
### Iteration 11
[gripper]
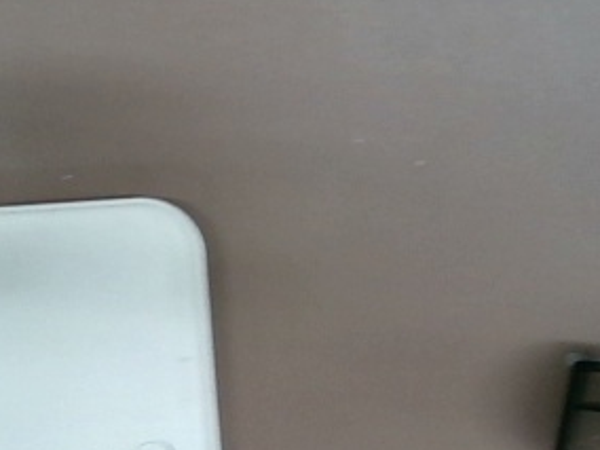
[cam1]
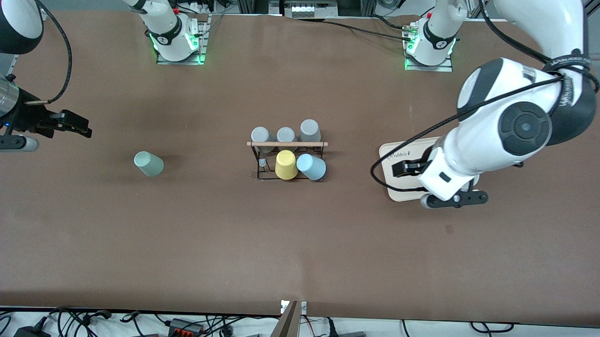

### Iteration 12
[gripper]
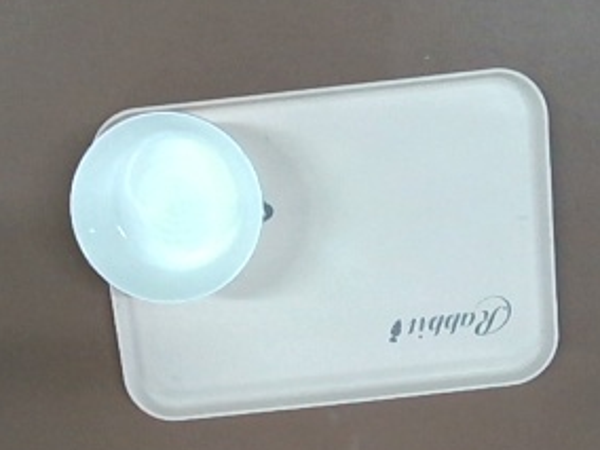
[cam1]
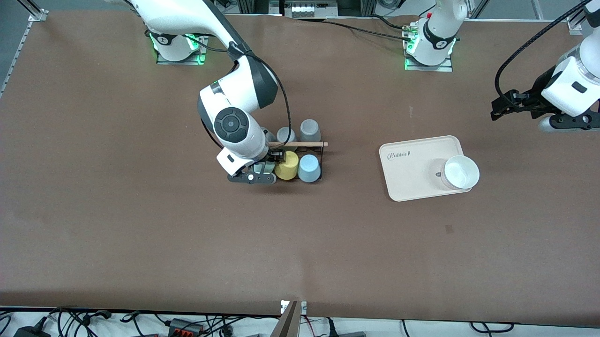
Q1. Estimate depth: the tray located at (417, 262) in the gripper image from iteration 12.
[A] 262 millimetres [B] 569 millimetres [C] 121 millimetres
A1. [B]

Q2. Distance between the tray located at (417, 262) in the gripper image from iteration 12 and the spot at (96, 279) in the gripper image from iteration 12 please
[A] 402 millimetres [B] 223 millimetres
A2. [B]

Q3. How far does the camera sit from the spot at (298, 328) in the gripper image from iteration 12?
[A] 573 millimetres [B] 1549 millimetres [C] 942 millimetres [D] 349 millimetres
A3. [A]

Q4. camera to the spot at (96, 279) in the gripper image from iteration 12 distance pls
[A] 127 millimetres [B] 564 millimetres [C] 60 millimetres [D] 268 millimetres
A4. [B]

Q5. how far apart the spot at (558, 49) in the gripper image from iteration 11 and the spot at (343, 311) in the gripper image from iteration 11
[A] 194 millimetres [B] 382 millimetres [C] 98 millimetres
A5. [A]

